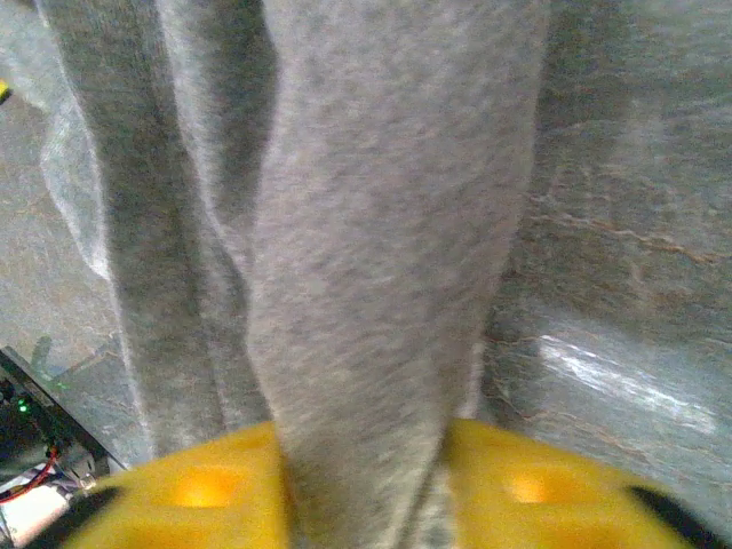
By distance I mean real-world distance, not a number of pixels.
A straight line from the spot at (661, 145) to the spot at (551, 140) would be 2.2 cm long.
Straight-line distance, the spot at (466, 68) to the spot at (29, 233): 33.5 cm.
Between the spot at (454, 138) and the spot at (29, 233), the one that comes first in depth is the spot at (454, 138).
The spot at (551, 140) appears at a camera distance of 10.2 cm.
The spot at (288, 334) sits 8.6 cm from the camera.
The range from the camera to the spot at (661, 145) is 9.1 cm.
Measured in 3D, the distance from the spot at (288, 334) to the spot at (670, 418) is 9.3 cm.
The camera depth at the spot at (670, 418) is 10.7 cm.
